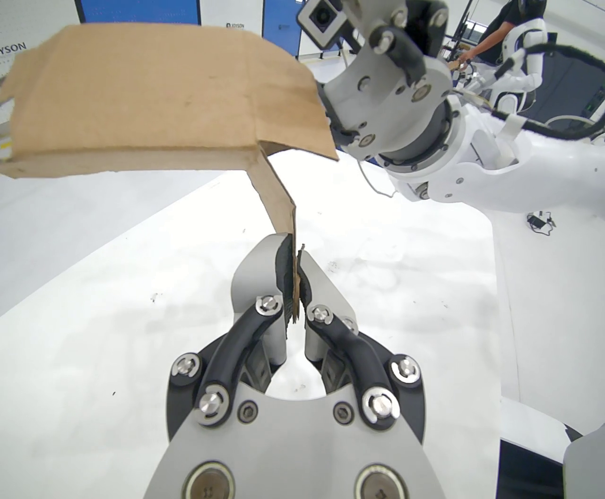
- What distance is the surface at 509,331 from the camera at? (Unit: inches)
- 48.8 in
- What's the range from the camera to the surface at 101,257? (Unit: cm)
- 32.5 cm
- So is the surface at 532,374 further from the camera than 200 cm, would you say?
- No
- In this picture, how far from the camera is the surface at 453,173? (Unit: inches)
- 8.2 in
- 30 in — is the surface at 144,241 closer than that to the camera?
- Yes
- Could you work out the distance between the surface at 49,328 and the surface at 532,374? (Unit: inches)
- 72.8 in
